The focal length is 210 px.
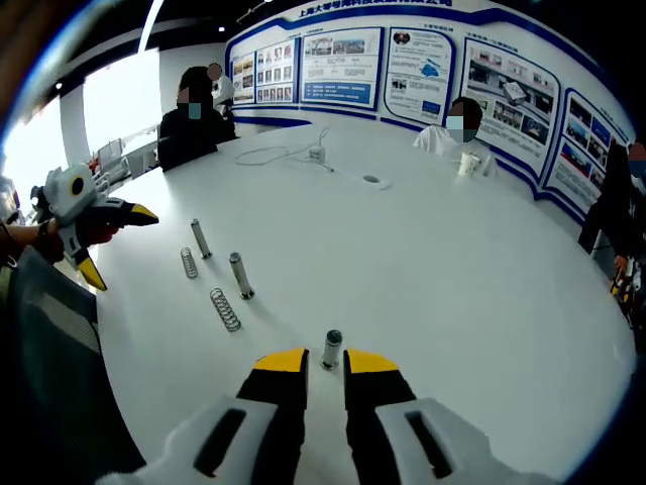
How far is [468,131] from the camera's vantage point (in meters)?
0.883

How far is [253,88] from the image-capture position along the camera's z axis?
2.760 meters

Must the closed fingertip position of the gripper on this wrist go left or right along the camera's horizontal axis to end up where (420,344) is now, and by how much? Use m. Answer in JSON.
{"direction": "right", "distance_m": 0.090}

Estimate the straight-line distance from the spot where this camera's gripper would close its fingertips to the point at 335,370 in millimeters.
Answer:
60

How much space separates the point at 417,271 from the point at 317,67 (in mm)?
2844

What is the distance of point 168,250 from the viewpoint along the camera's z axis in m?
0.263

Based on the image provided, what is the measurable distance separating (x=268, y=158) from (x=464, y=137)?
1089mm

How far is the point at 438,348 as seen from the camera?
180mm

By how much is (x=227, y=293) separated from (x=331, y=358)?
5.48 inches

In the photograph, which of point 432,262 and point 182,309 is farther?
point 432,262

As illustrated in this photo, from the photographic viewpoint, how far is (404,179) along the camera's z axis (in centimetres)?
50.5

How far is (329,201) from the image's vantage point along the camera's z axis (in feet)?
1.255

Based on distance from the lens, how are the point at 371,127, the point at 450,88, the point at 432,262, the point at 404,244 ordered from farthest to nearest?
the point at 371,127 → the point at 450,88 → the point at 404,244 → the point at 432,262

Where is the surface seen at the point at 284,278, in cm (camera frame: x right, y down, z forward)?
(-5.0, 3.4, 24.2)

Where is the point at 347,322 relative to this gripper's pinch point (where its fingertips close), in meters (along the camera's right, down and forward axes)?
(0.017, 0.012, 0.078)

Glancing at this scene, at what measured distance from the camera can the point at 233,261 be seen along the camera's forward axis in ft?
0.592

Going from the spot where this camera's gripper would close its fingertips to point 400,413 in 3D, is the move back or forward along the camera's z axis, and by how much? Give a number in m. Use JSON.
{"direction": "back", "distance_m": 0.079}

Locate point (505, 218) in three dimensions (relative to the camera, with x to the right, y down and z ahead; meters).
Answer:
(0.478, -0.081, 0.416)

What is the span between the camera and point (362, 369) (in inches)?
3.19

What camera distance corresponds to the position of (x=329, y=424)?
0.127m

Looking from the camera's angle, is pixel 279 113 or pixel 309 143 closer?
pixel 309 143

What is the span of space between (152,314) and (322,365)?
205 mm

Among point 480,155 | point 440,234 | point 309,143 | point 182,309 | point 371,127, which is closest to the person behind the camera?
point 182,309

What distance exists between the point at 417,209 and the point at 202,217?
0.403m

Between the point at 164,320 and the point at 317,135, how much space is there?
2.867 ft

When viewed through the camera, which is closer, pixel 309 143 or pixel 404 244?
pixel 404 244

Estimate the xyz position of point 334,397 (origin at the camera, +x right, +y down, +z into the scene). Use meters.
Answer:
(0.007, 0.124, 0.146)
